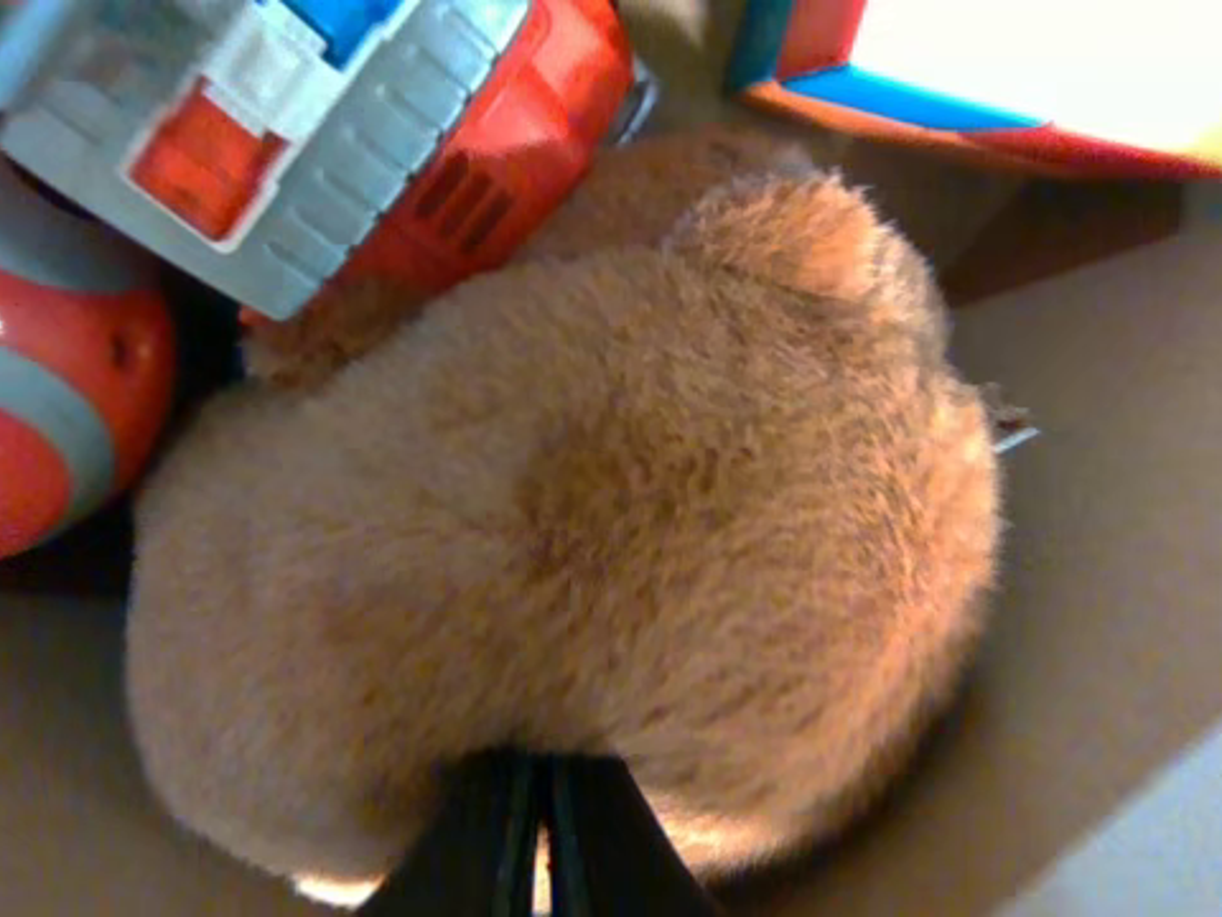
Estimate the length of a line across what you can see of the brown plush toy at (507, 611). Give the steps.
Physical size ≈ 9.8 cm
Endpoints: (166, 802), (949, 365)
Size in the image = sqrt((949 - 166)^2 + (802 - 365)^2) = 897 px
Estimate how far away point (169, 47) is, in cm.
6.5
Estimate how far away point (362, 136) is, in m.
0.074
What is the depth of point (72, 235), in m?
0.086
